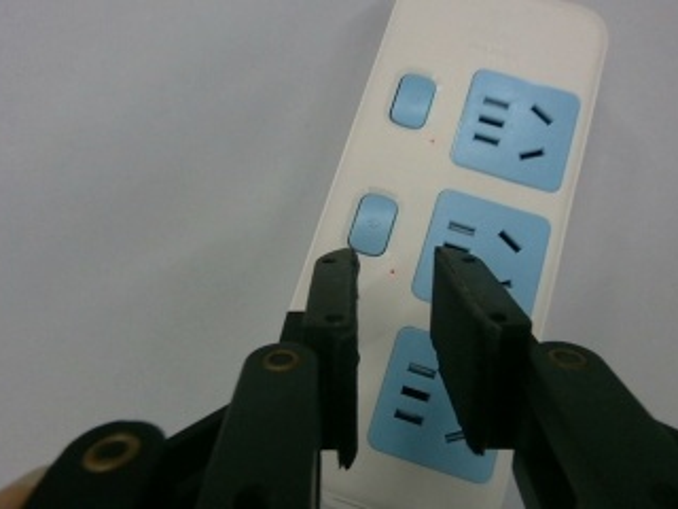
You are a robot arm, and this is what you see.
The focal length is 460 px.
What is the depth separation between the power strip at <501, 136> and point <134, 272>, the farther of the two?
Looks like 2.7 cm.
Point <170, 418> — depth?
Its depth is about 15.4 cm.
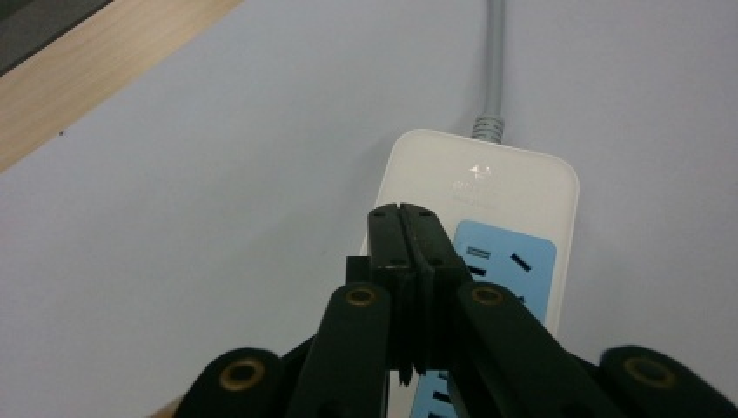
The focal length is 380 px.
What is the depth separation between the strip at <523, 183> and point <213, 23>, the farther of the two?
Looks like 8.5 cm.
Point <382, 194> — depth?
Its depth is about 14.4 cm.
